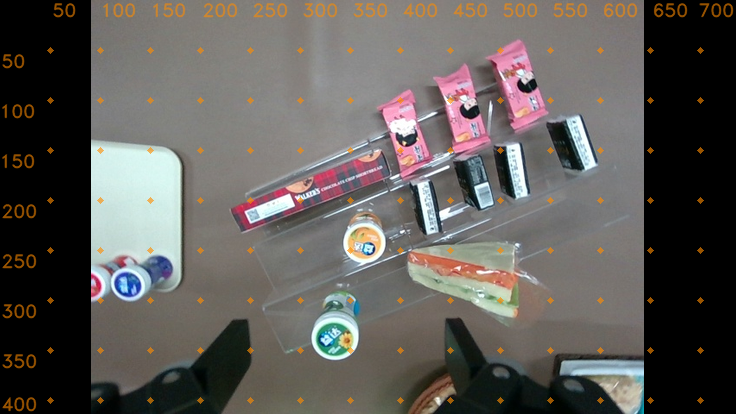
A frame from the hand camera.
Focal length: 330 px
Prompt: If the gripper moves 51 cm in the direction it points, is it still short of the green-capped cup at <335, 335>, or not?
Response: Nope

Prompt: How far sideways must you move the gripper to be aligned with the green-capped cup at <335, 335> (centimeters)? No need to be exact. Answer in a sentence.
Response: Laterally, the green-capped cup at <335, 335> lies away from the gripper tips by 3 cm left.

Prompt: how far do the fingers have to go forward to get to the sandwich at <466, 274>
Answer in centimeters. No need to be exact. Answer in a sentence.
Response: To be level with the sandwich at <466, 274>, the gripper must still advance 23 cm.

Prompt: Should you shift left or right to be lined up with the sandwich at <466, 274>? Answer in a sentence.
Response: For alignment with the sandwich at <466, 274>, the direction of travel is right.

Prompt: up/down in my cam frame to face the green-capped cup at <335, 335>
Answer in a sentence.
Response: For pointing at the green-capped cup at <335, 335>, the required shift in the wrist image is down.

